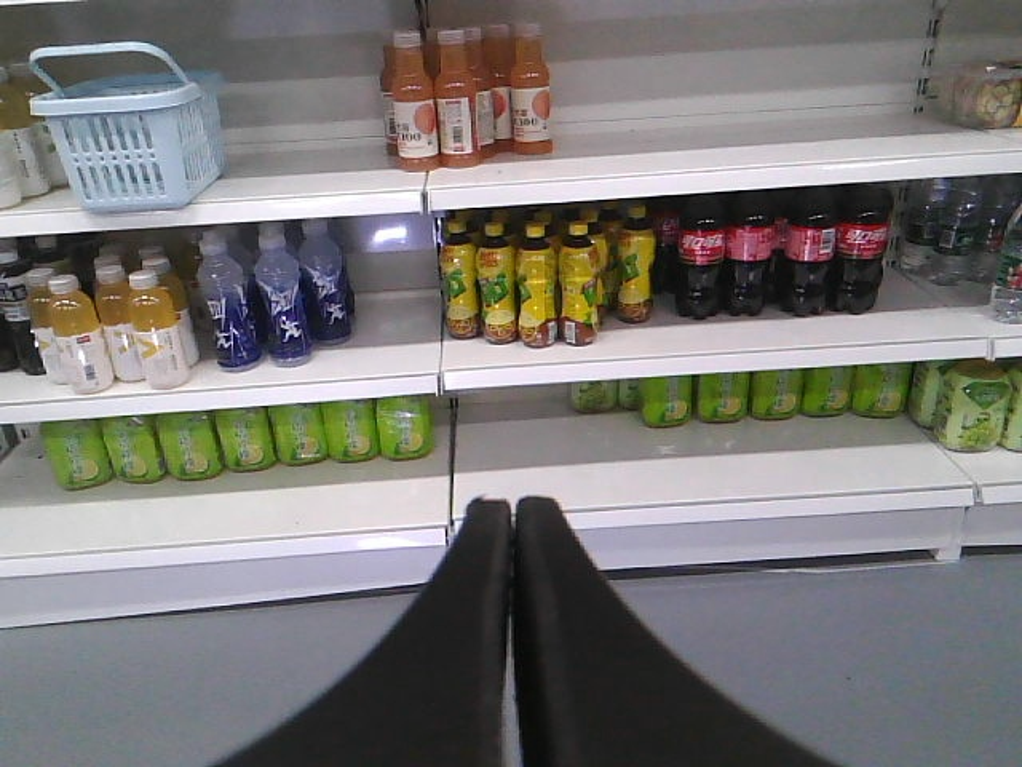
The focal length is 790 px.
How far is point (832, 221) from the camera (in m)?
1.311
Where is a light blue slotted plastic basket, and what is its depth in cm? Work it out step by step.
Position in the image: (136, 136)
Opposite edges: (51, 130), (220, 122)
Apparent size = sqrt((220 - 51)^2 + (130 - 122)^2) = 169 px
True size ≈ 24.2 cm
Distance = focal length * true size / apparent size = 790 * 24.2 / 169 = 113.1 cm
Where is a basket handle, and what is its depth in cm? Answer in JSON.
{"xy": [55, 51], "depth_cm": 100.2}
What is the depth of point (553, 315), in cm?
131.1
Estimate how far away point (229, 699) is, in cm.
121.6
